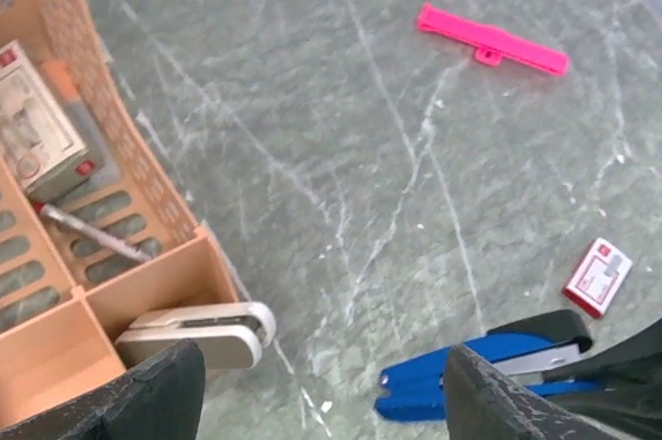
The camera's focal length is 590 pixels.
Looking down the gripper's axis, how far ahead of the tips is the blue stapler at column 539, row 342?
approximately 133 millimetres
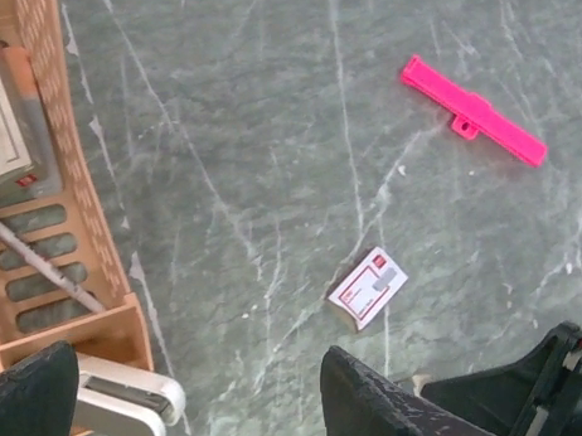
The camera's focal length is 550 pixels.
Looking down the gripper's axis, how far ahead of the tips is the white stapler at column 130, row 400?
approximately 72 millimetres
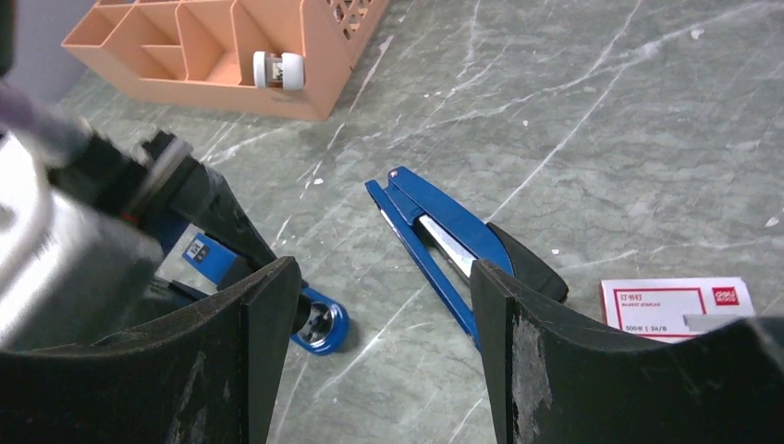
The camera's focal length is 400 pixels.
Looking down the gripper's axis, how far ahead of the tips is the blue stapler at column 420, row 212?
approximately 99 millimetres
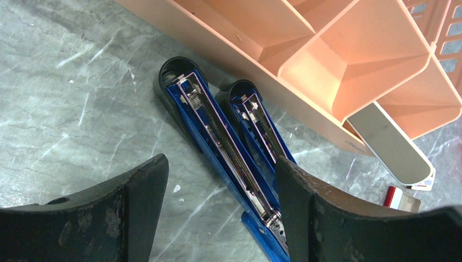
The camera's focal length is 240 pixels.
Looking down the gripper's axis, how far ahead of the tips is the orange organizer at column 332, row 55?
approximately 99 millimetres
